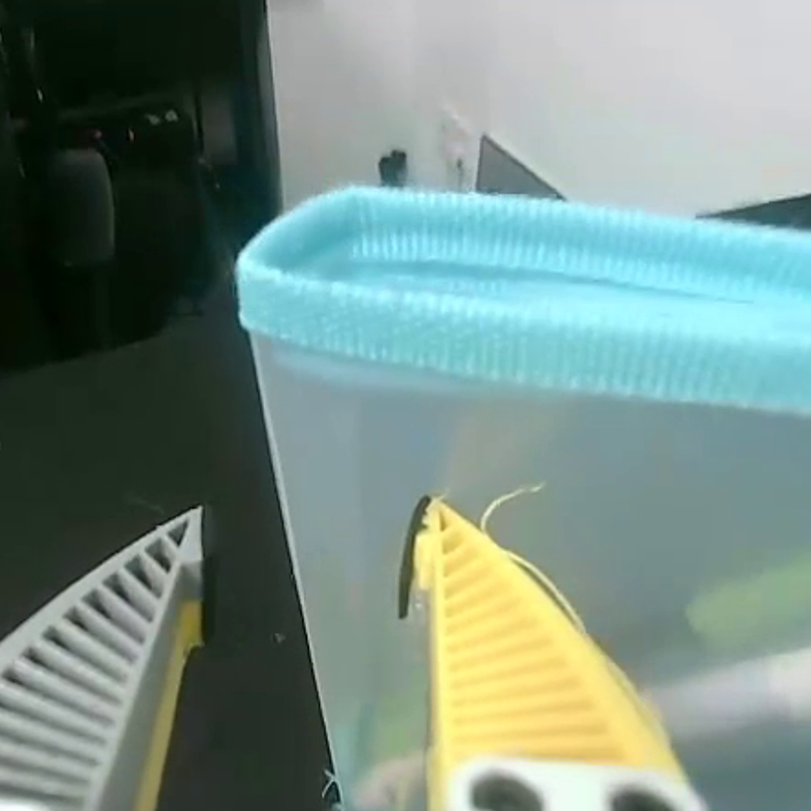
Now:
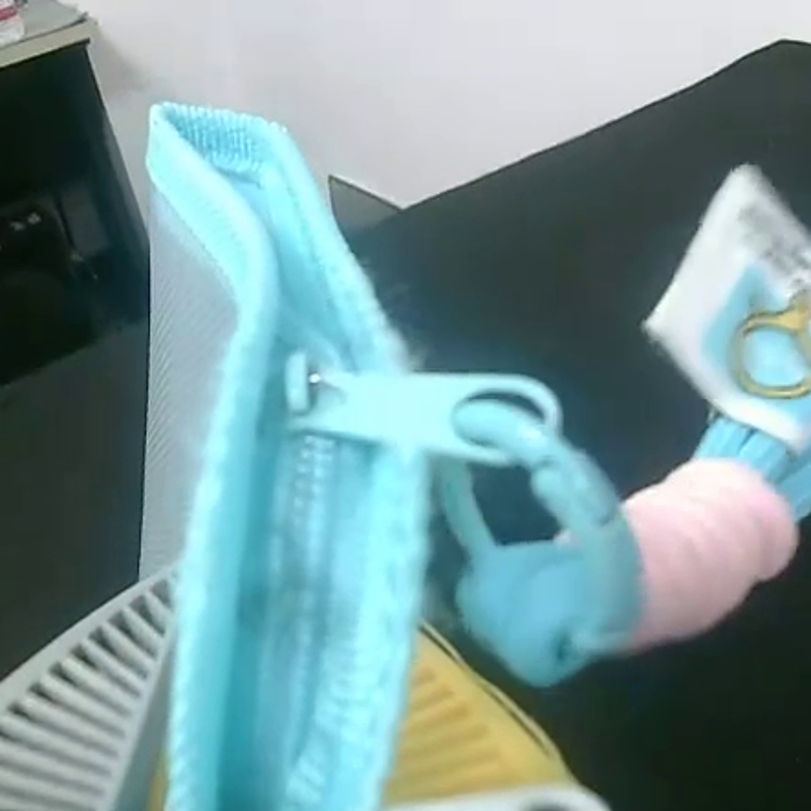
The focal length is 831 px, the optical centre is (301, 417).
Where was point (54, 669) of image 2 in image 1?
on the gripper
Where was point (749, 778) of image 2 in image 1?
out of view
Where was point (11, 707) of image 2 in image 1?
on the gripper
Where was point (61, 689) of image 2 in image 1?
on the gripper
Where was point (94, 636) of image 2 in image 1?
on the gripper
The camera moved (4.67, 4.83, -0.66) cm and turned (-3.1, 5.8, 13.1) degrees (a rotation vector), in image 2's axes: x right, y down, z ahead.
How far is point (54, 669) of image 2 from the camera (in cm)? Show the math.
Match in image 1: it moves with the camera, so can't triangulate
Depth by eye ≈ 10.4 cm
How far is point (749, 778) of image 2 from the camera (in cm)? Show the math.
Match in image 1: out of view, so can't triangulate
Depth by eye ≈ 21.8 cm
